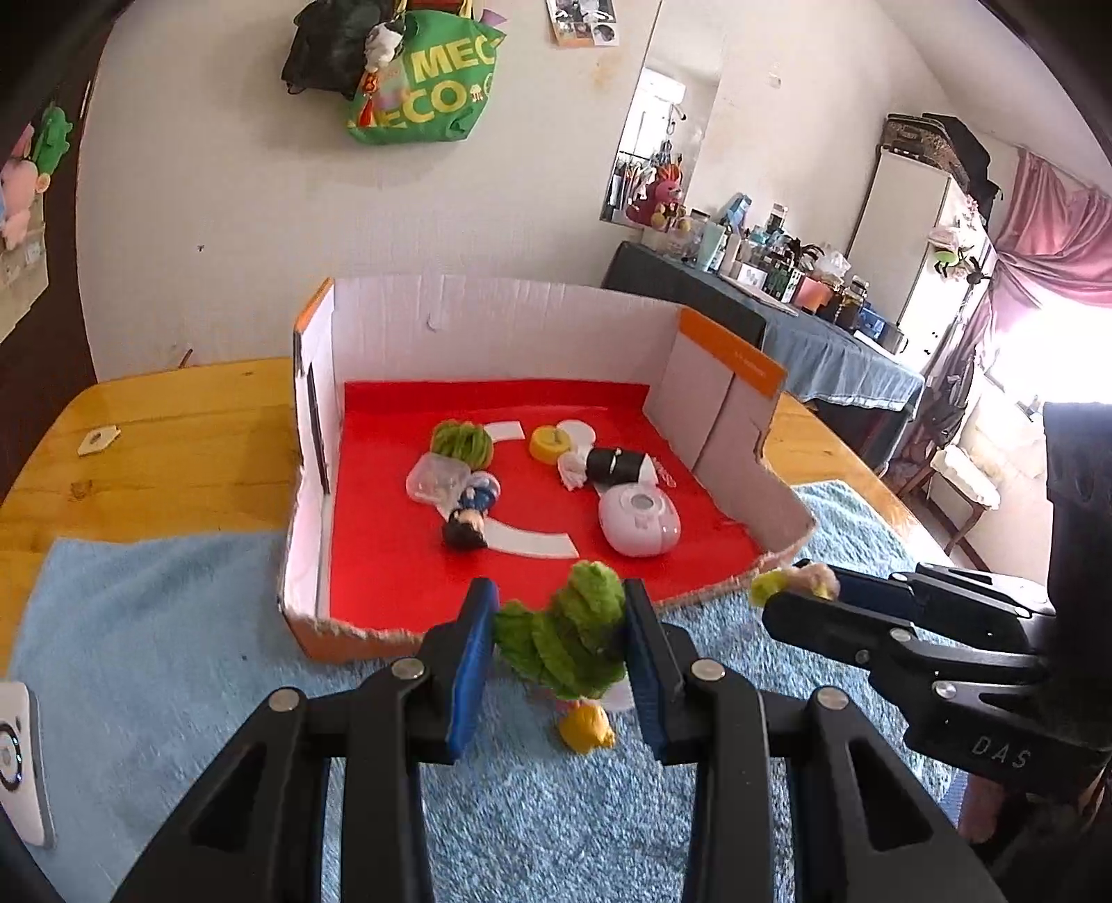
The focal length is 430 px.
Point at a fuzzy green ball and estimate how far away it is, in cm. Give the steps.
Position in the image: (469, 443)
Endpoints: (434, 429), (493, 454)
Apparent span = sqrt((493 - 434)^2 + (454 - 429)^2) = 64 px
Actual span: about 4.0 cm
Distance = focal length * actual span / apparent span = 430 * 4.0 / 64 = 26.9 cm
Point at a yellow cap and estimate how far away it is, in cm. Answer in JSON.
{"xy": [550, 443], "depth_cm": 29.8}
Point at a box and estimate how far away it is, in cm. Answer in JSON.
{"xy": [376, 330], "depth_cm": 26.3}
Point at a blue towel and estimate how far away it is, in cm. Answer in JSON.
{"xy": [546, 822], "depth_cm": 12.8}
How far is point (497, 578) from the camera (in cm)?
21.1
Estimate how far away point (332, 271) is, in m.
0.981
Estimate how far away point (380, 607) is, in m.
0.182
